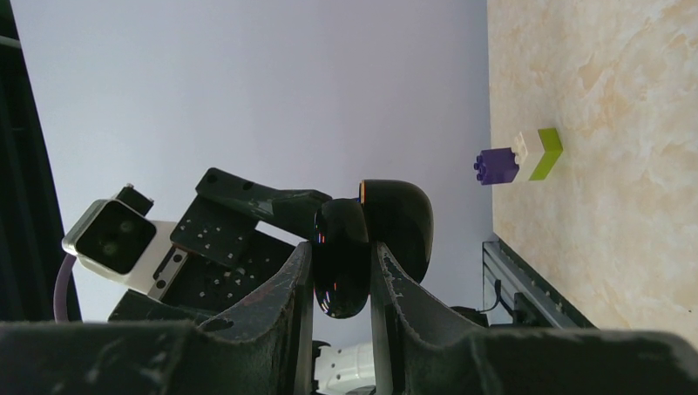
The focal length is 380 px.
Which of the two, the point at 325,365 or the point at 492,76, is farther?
the point at 492,76

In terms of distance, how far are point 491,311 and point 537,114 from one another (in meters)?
0.427

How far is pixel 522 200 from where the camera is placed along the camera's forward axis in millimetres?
540

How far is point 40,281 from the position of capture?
1909mm

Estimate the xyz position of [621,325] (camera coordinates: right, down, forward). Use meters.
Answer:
(0.239, 0.112, 0.323)

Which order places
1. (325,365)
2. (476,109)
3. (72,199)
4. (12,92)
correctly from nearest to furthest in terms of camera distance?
(325,365), (476,109), (72,199), (12,92)

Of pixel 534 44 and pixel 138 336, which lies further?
pixel 534 44

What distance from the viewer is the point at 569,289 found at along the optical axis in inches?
16.29

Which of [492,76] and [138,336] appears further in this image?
[492,76]

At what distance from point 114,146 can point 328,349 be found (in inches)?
24.07

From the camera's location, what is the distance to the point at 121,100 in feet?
2.539

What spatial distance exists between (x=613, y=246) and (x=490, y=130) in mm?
438

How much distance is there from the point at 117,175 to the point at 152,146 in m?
0.105

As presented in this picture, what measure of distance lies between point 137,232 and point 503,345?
0.941 feet

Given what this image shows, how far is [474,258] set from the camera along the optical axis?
2.566ft

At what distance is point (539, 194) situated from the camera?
1.569 feet

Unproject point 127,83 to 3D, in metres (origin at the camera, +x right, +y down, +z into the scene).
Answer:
(-0.449, -0.232, 0.766)

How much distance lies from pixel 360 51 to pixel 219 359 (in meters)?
0.740

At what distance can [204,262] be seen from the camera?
0.268 m

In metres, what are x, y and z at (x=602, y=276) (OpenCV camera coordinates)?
(0.239, 0.075, 0.348)

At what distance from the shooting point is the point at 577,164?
1.240ft

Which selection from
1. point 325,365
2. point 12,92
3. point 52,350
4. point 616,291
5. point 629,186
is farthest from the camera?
point 12,92

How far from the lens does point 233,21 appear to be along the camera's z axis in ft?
2.386
